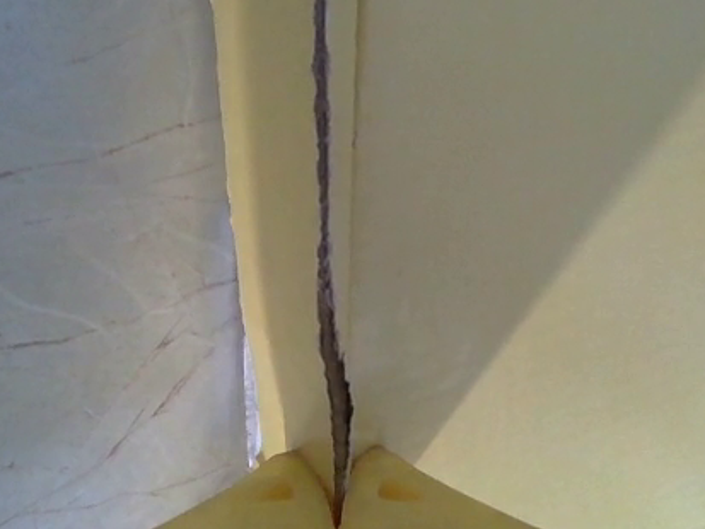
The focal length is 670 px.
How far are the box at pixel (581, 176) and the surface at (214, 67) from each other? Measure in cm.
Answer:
6.6 centimeters
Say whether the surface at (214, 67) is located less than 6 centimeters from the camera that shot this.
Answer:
no
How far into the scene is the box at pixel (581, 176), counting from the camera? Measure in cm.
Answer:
11.6 centimeters
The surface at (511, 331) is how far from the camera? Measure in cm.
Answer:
12.1 centimeters
